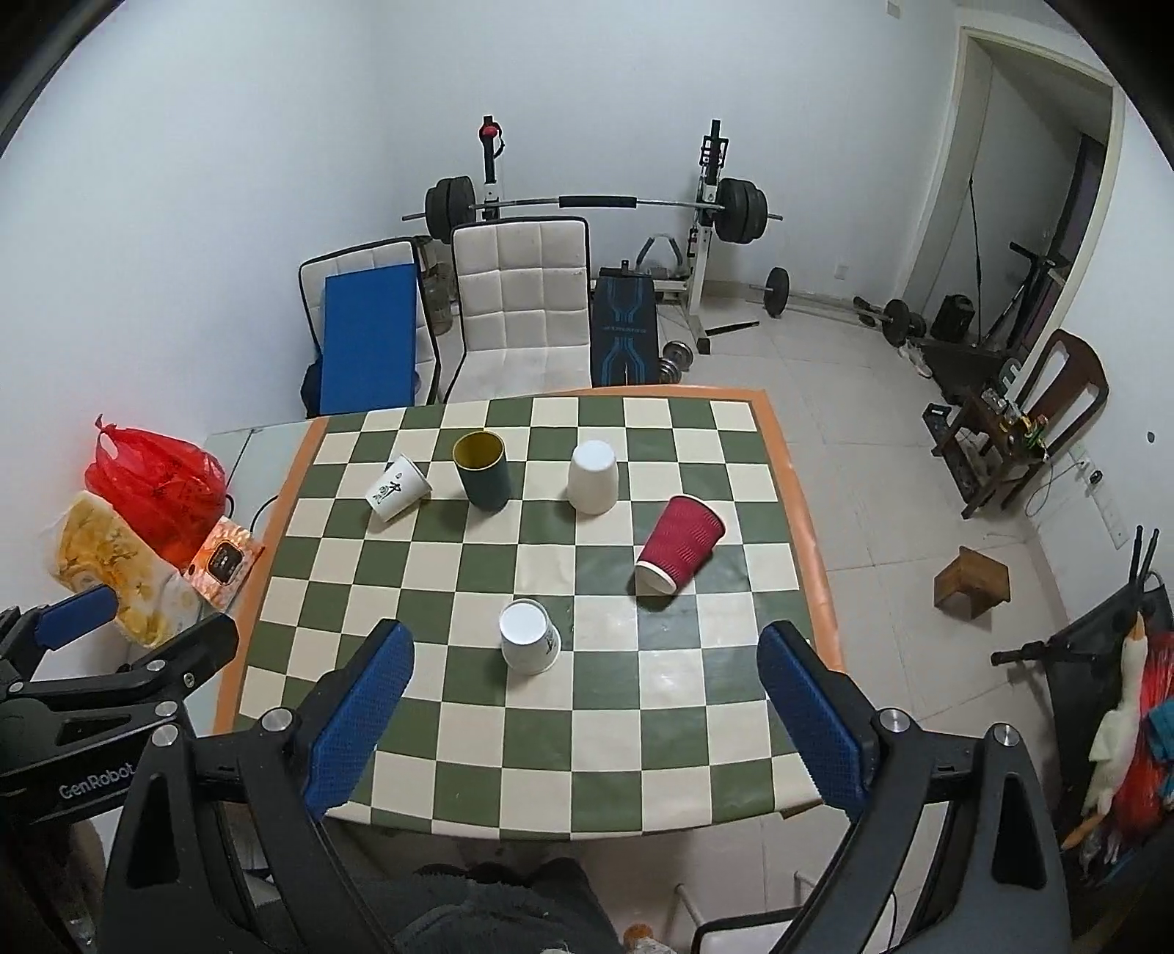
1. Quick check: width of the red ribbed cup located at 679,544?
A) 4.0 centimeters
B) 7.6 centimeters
B
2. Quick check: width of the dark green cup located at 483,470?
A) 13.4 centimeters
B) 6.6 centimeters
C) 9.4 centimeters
B
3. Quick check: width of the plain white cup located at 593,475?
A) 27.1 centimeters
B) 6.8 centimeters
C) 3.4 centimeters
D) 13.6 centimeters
B
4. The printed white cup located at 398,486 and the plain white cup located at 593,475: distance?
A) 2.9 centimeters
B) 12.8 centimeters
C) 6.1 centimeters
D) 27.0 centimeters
D
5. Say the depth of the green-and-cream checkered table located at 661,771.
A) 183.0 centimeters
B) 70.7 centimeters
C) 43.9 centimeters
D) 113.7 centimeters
C
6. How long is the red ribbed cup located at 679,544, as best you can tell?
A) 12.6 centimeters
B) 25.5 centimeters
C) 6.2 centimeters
A
